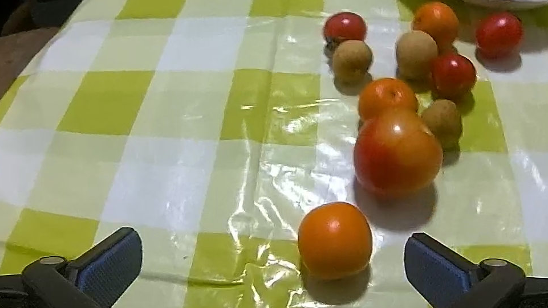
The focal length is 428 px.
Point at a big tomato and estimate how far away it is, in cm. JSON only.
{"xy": [397, 151], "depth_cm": 19.0}
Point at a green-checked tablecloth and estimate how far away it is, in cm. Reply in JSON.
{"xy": [175, 119], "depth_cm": 25.8}
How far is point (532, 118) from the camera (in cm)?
23.6
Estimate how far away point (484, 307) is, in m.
0.074
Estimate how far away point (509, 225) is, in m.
0.197
